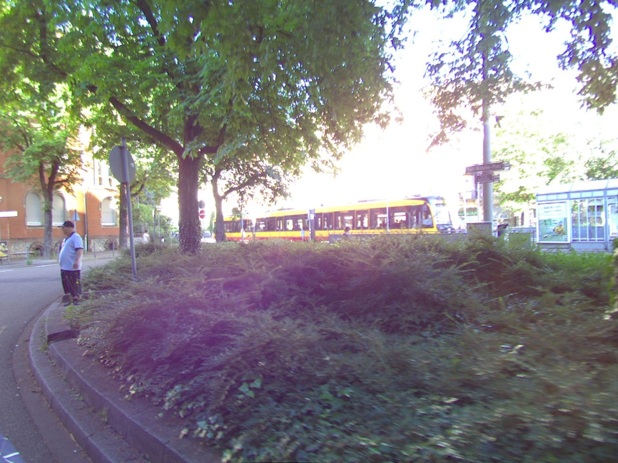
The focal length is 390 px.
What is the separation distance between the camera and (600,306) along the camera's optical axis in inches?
165

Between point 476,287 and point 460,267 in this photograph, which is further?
point 460,267

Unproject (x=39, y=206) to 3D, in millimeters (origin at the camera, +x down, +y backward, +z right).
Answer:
(-1736, -26422, -19235)

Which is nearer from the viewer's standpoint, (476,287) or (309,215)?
(476,287)

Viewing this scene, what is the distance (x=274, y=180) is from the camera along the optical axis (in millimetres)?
19623

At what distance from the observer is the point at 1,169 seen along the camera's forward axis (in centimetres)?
2319

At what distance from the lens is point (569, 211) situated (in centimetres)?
1761

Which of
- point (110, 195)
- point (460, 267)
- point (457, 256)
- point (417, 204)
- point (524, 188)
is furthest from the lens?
point (524, 188)

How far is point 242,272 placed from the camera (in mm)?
4610

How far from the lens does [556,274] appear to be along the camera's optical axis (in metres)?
5.30

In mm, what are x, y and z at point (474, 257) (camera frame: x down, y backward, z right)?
(378, -5819, 2425)

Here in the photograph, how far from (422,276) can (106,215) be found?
3324 cm

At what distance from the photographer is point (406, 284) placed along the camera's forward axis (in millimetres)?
4366

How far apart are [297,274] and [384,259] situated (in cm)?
134

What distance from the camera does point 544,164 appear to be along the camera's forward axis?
3683cm

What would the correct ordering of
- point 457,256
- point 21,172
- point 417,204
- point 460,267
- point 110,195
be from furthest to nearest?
point 110,195 → point 417,204 → point 21,172 → point 457,256 → point 460,267

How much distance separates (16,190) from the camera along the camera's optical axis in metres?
24.4

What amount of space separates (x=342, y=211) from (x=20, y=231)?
76.8 feet

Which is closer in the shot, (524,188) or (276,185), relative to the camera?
(276,185)

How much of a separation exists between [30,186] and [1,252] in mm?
4699

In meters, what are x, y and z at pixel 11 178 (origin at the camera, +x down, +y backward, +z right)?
(-2.91, -20.55, -16.61)

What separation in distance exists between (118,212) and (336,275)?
3244 cm

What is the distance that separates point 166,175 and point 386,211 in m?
14.0
